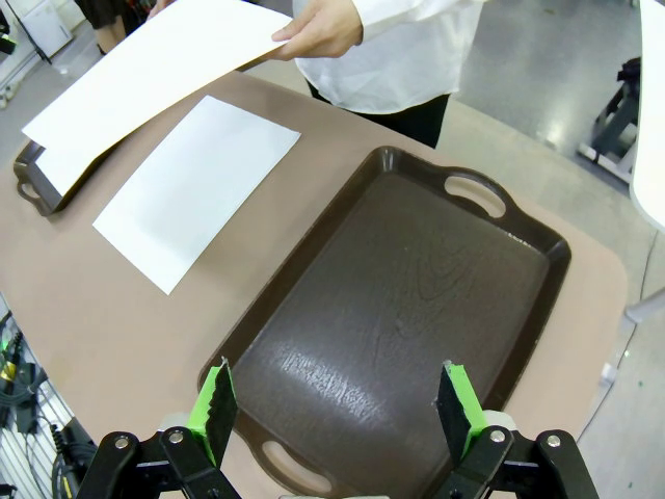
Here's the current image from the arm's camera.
From where the picture was taken, the surface at [417, 206] is about 46.0 centimeters away.
The camera is separated from the surface at [264, 464] by 32.8 centimeters.
The surface at [417, 206] lies at a distance from the surface at [462, 189] of about 6.5 centimeters.
Between the surface at [623, 93] and the surface at [462, 189], the one more in the foreground is the surface at [462, 189].
Along the camera's viewing axis, the surface at [135, 244] is 49.1 centimeters out.
The real-world distance between the surface at [135, 244] and the surface at [450, 130] is approximately 155.6 centimeters.
